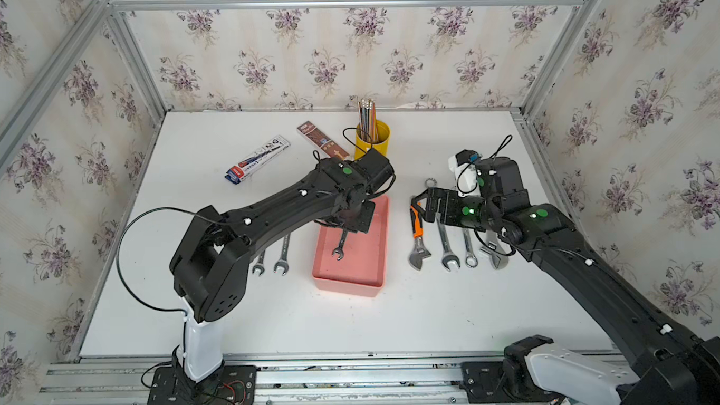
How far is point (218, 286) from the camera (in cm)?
46.6
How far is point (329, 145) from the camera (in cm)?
112.7
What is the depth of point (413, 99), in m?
1.239
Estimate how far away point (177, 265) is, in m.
0.511
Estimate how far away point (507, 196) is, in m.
0.611
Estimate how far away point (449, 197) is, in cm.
71.3
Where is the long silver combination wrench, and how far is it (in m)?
(450, 256), 0.919 m
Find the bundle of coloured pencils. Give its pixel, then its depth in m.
(368, 112), 1.015 m
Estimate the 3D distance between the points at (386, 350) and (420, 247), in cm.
24.4
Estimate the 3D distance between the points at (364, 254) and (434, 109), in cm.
57.5
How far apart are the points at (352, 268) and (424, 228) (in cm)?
21.3
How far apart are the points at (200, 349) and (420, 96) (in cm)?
94.8
